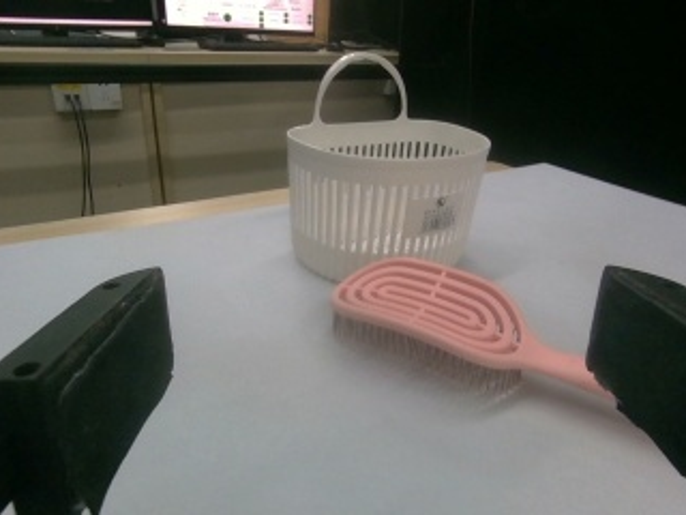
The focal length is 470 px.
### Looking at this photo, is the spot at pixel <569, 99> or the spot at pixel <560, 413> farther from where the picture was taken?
The spot at pixel <569, 99>

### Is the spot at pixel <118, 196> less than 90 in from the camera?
Yes

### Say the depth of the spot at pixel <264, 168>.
Approximately 65.6 in

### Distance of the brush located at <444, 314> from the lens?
Approximately 10.6 in

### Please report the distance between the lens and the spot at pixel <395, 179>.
Approximately 12.1 in

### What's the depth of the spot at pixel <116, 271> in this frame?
Approximately 13.7 in

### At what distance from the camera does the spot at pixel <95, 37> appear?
Approximately 57.9 in

